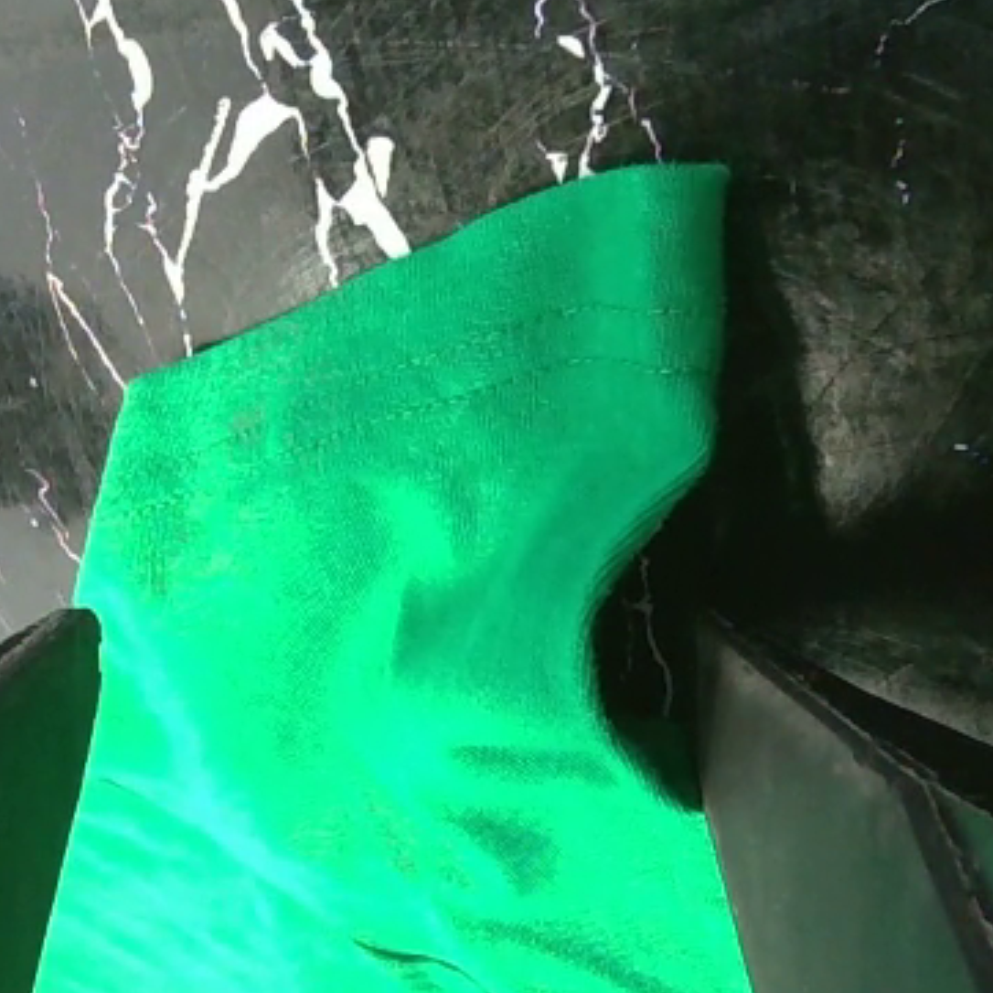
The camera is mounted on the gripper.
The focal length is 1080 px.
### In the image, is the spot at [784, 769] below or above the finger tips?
below

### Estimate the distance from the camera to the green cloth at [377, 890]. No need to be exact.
21 centimeters

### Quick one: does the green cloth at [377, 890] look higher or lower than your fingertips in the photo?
lower

